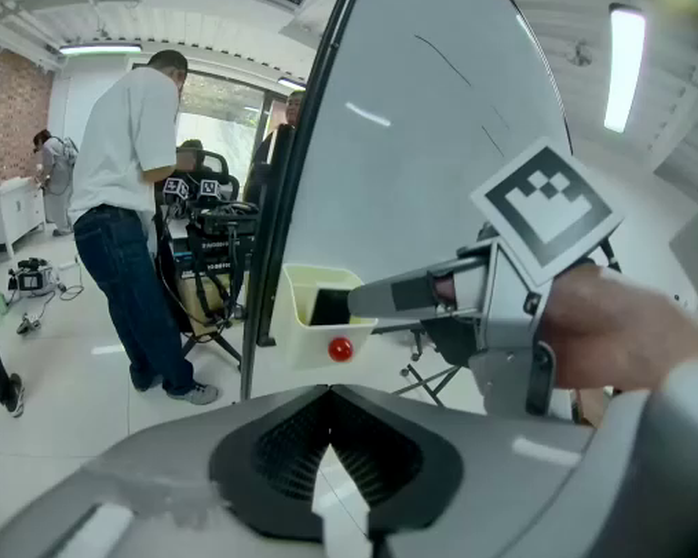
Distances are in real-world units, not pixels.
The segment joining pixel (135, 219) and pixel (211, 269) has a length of thirty-three centimetres.
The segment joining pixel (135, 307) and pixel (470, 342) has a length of eighty-eight centimetres.
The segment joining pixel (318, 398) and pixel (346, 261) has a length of twenty-seven centimetres.
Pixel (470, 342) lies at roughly thirteen centimetres from the camera.
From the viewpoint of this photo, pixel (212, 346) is one hundred nine centimetres away.
